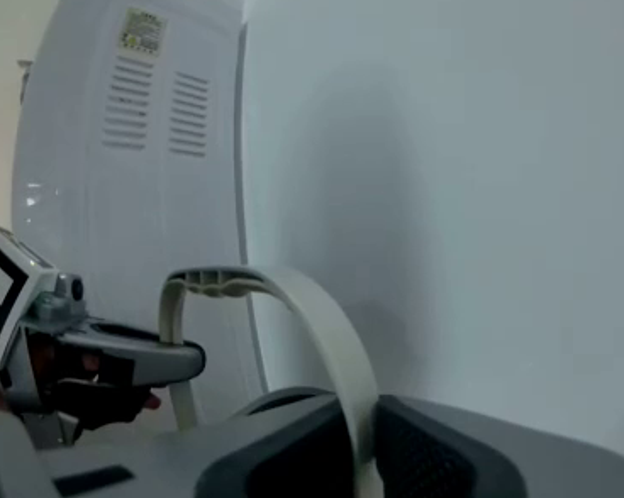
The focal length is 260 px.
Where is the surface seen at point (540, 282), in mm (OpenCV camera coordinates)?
(173, 23, 148)

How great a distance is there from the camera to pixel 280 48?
1.061 ft

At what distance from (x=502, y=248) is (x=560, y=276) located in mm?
51

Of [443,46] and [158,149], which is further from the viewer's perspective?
[158,149]

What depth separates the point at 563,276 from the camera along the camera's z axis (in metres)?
0.14

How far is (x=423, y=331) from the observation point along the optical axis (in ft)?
0.72

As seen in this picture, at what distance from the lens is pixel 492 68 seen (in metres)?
0.16

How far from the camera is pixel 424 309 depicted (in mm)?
216

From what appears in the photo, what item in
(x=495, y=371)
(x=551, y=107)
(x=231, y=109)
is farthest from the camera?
(x=231, y=109)

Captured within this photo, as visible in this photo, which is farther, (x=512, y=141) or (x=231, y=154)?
(x=231, y=154)

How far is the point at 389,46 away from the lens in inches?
8.72

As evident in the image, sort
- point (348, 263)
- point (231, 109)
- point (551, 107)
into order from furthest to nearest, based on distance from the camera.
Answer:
point (231, 109), point (348, 263), point (551, 107)

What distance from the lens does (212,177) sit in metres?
0.35

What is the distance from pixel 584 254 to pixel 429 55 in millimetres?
221

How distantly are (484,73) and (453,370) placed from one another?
0.27 m

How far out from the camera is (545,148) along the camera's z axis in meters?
0.14

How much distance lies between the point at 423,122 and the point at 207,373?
397mm

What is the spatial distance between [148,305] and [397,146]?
0.33 metres

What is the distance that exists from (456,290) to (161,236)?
331 mm

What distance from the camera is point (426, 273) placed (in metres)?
0.21

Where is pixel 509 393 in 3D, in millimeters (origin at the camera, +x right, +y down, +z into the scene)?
(171, 129, 163)

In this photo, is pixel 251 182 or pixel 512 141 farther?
pixel 251 182

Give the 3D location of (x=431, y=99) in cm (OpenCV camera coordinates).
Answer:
(10.2, -13.9, 19.9)
